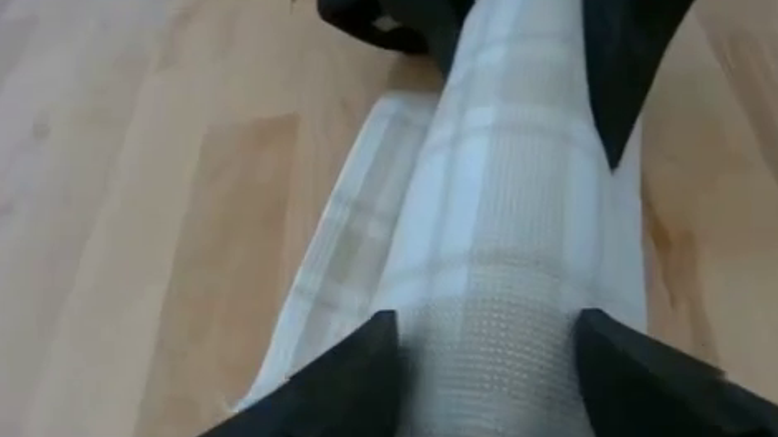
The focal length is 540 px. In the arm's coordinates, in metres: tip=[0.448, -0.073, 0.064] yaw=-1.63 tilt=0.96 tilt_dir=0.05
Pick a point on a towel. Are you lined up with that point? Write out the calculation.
Towel: pixel (512, 247)
Going straight down, the gripper lands at: (491, 345)
Gap right in the picture: about 0.006 m
Gap up in the picture: about 0.019 m
Picture right, in the arm's axes = (cos(yaw), sin(yaw)) = (cos(-1.63), sin(-1.63)) = (-0.059, -0.998)
Picture up, in the arm's axes = (-sin(yaw), cos(yaw)) = (0.998, -0.059)
Move = gap right * picture right + gap up * picture up = 0.006 * (-0.059, -0.998) + 0.019 * (0.998, -0.059) = (0.019, -0.007) m
Goal = tip + move = (0.448, -0.073) + (0.019, -0.007) = (0.467, -0.080) m
Length of the move = sqrt(0.019^2 + (-0.007)^2) = 0.02025 m
Lined up (within 0.02 m)? 0.02025 >= 0.02, so no
